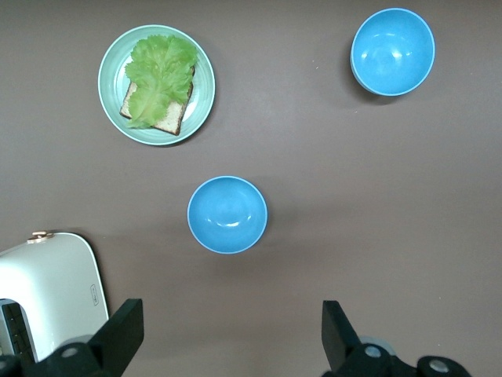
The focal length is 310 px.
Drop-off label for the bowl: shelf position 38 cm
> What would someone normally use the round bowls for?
Holding food
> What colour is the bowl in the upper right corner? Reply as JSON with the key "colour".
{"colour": "blue"}
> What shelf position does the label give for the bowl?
The label gives a shelf position of 38 cm.
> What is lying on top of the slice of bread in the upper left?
It is a leaf of lettuce.
> According to the camera on the gripper, do we move up or down to point at the green plate at pixel (201,96)? Reply in plain English.
For the fingers to point right at the green plate at pixel (201,96), the wrist-cam view says move up.
